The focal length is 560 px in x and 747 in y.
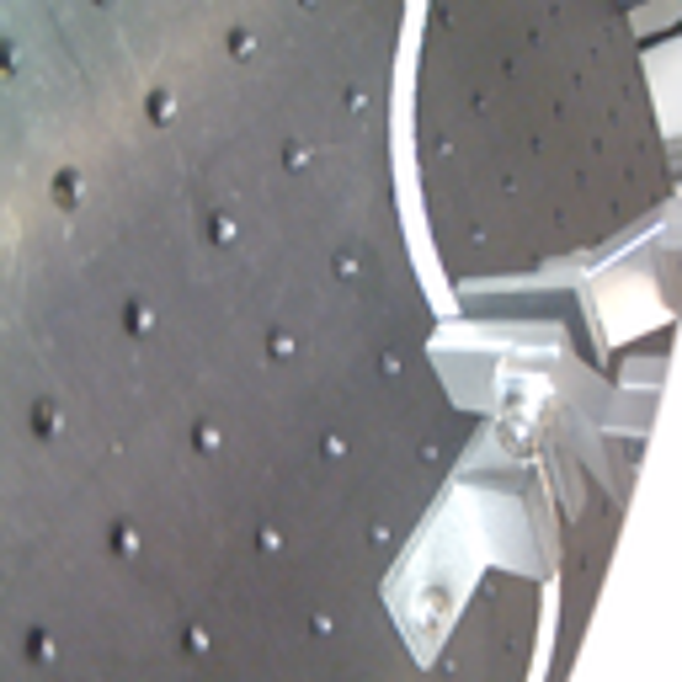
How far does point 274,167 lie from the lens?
0.129 meters

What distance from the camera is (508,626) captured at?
0.183 metres

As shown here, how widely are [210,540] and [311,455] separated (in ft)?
0.098

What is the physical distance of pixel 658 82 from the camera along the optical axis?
899 millimetres

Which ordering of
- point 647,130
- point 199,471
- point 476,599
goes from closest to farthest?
1. point 199,471
2. point 476,599
3. point 647,130

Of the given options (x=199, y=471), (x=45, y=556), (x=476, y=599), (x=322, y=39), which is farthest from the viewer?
(x=476, y=599)

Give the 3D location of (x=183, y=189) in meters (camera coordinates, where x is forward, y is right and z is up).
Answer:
(0.115, -0.033, 0.024)

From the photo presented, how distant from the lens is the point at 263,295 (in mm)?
127

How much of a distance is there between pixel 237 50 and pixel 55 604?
10.0cm

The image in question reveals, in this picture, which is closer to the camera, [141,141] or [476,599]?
[141,141]

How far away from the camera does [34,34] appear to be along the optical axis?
95 mm

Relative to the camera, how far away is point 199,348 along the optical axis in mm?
117

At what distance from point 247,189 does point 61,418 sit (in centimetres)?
5.6

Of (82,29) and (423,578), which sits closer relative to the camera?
(82,29)

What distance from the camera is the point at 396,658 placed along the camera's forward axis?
5.91 inches

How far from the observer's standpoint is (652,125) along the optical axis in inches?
10.74

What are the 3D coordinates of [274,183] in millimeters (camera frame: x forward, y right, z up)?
(129, -14, 27)

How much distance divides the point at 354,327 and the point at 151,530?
2.47 inches

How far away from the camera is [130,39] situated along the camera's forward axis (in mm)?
107

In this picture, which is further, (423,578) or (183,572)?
(423,578)

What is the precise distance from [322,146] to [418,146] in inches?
1.36

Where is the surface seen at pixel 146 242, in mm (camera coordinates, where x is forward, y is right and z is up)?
(110, -39, 15)
